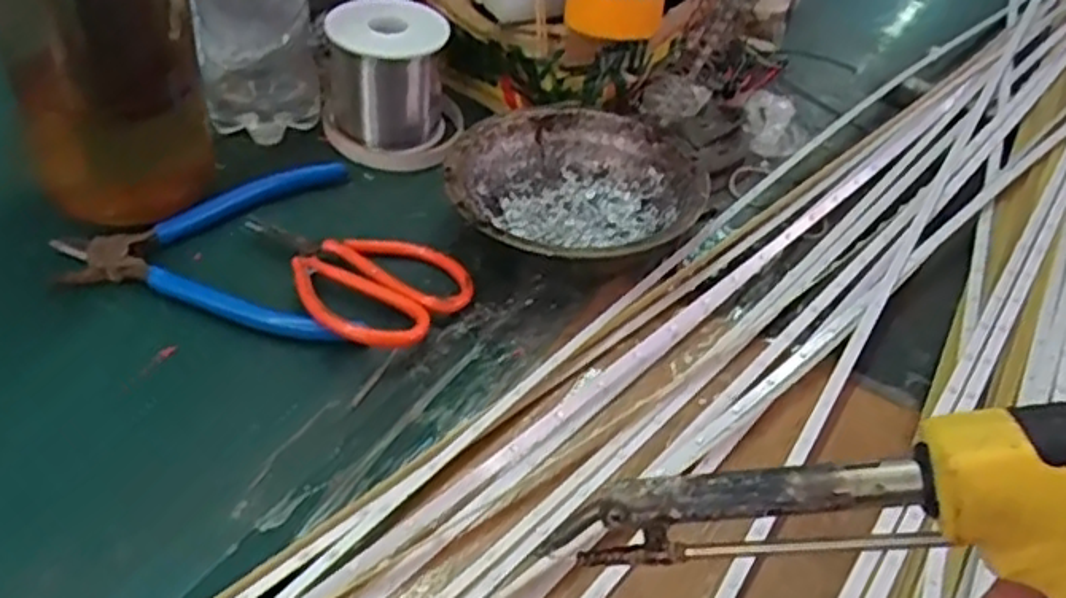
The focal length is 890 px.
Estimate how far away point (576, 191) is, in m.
0.43
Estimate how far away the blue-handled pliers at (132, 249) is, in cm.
41.5
